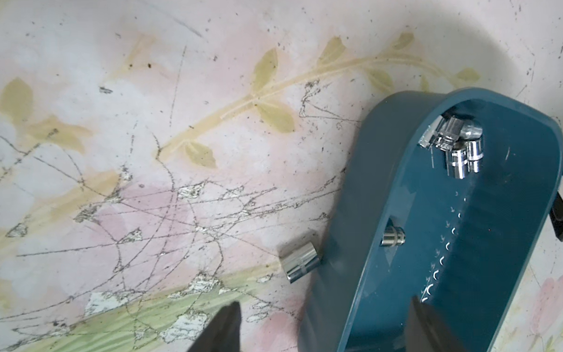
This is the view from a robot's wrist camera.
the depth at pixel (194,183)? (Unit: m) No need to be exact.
Looks like 0.20 meters.
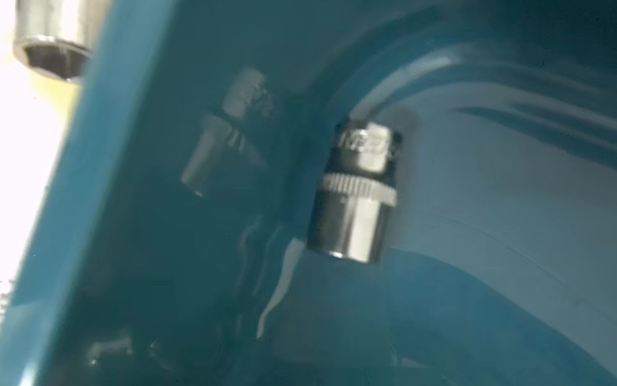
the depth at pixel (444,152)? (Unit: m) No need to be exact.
Looks like 0.10 meters.
